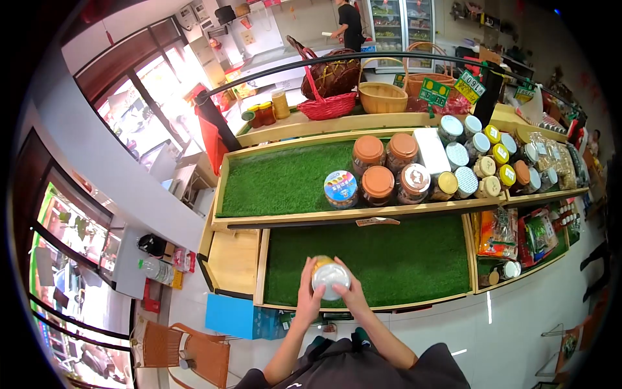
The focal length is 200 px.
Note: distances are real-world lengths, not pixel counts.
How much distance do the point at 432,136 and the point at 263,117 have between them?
84.6 centimetres

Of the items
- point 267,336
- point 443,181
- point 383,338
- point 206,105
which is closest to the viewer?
point 383,338

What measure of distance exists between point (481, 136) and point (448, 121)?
0.446 ft

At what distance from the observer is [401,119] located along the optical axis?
760 mm

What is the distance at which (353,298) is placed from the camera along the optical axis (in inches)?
16.37

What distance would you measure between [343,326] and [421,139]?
56.34 inches

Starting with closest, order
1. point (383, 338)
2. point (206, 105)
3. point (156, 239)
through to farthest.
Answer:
point (383, 338)
point (206, 105)
point (156, 239)

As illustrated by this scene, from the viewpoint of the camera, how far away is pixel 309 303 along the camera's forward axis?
0.418 metres

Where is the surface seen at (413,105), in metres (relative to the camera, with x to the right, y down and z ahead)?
(0.458, -0.469, 0.785)

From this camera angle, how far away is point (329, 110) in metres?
0.757

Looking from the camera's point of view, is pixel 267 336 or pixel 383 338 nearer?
pixel 383 338

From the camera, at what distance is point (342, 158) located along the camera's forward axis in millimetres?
755

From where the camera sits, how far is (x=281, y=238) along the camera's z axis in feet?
3.554

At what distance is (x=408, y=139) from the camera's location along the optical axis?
0.581 meters

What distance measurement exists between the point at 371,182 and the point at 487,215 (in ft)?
2.732

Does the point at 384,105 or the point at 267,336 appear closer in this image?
the point at 384,105

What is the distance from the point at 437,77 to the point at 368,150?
723mm

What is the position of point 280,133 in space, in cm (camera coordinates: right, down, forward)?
(-16.8, -31.9, 85.5)

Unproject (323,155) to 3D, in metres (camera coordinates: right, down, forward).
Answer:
(0.024, -0.194, 0.779)

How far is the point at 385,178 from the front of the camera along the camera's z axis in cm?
56.6

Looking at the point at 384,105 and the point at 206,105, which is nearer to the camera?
the point at 206,105

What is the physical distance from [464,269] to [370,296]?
1.830 feet

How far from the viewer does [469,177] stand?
0.528 m
